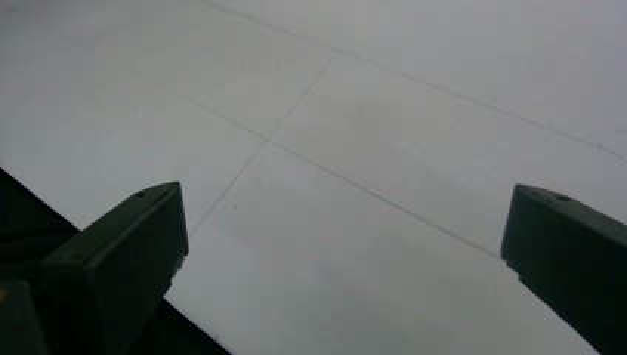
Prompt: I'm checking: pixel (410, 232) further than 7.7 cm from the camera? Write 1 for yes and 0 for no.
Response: 1

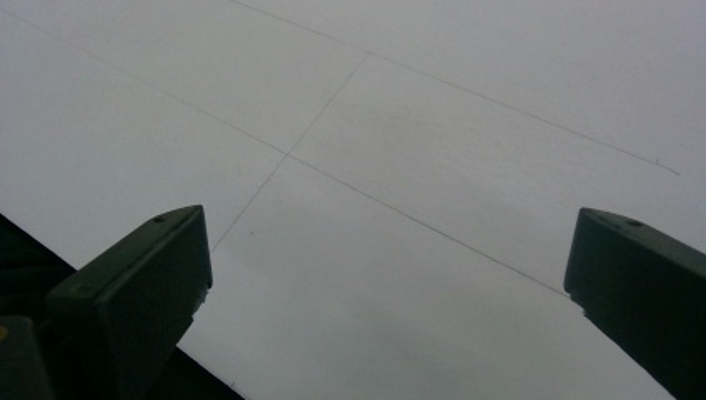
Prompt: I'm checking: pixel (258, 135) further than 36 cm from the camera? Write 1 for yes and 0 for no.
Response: 0

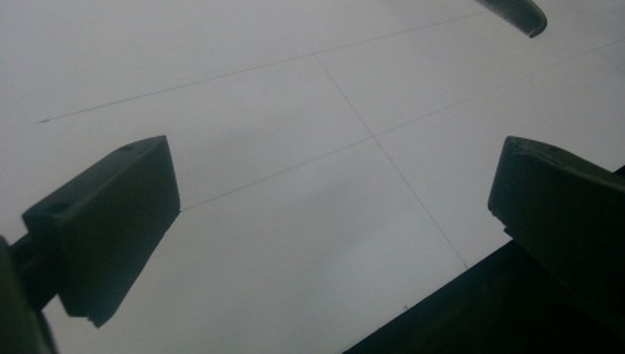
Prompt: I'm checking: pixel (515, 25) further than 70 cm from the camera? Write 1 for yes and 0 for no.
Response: 0

